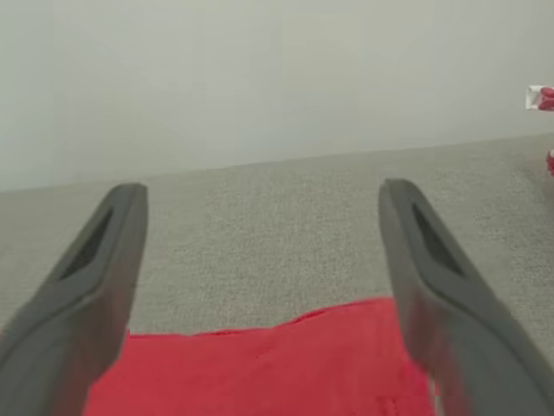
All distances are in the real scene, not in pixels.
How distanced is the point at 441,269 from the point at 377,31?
0.49 m

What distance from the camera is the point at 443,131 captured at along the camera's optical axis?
58.5cm

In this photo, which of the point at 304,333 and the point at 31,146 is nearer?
the point at 304,333

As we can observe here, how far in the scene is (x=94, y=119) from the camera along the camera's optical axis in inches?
23.42

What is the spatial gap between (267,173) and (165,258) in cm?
11.8

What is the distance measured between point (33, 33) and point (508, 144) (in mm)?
438

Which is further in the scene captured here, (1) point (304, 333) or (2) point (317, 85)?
(2) point (317, 85)

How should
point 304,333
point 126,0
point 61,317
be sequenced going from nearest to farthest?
point 61,317 < point 304,333 < point 126,0

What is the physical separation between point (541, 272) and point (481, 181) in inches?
3.84

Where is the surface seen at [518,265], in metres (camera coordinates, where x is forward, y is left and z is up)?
(0.284, -0.118, -0.027)

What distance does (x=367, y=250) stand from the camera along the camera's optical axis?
1.012 feet

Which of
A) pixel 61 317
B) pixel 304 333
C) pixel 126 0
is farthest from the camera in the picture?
pixel 126 0

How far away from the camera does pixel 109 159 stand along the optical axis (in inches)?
24.26

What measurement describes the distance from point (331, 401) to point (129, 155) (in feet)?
1.47

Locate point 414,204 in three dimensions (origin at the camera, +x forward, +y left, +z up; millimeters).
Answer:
(102, -24, 1)

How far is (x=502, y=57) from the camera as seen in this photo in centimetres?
54.6

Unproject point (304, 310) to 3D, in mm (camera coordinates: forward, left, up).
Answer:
(272, -13, -47)

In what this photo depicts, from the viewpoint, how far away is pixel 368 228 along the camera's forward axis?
1.077 feet

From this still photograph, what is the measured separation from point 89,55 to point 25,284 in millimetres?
313

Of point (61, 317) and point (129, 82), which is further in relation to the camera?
point (129, 82)

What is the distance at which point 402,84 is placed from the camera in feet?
1.85

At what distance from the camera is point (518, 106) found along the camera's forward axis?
56.8 cm

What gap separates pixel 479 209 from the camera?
0.33 metres
